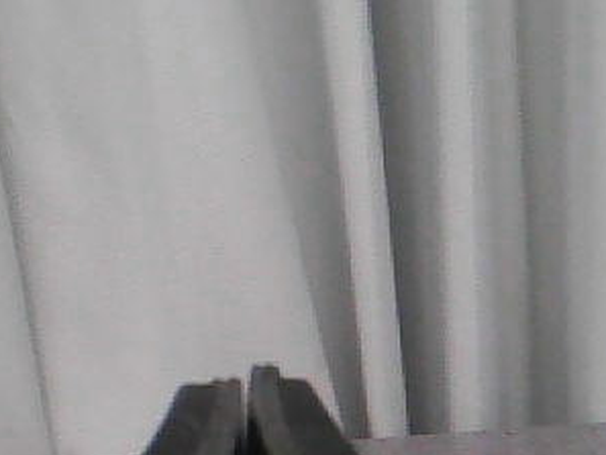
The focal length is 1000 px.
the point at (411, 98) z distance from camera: 66.8 centimeters.
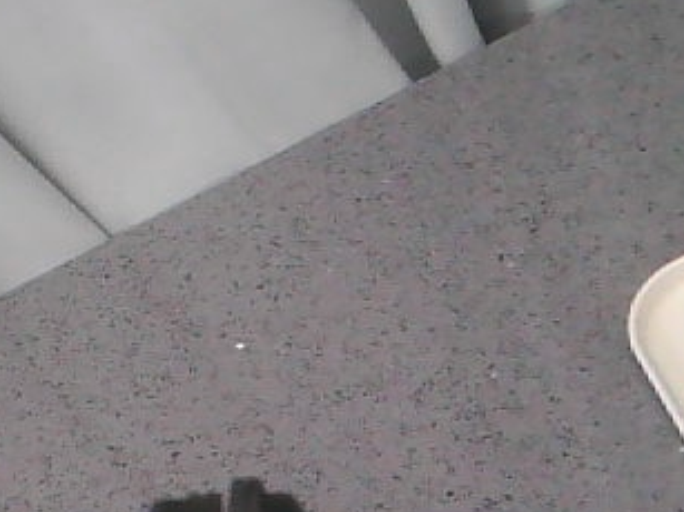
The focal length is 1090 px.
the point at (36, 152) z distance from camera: 58.0 centimeters.
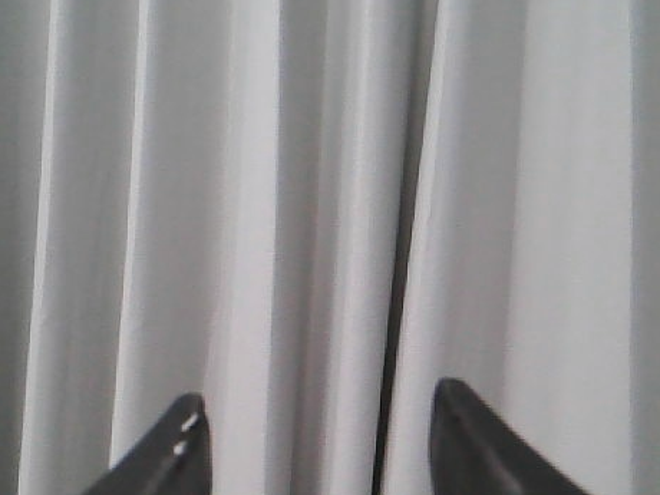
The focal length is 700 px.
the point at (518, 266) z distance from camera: 68.7 centimeters.
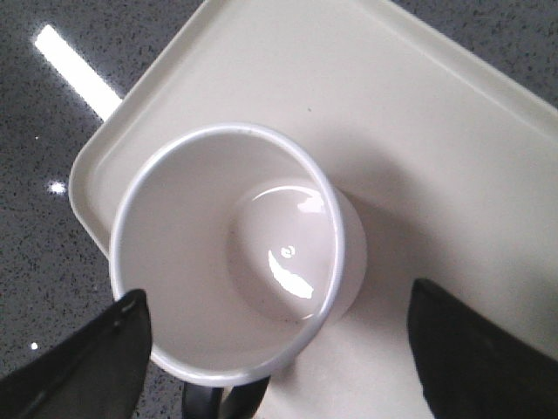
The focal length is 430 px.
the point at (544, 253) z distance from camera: 19.8 centimeters.
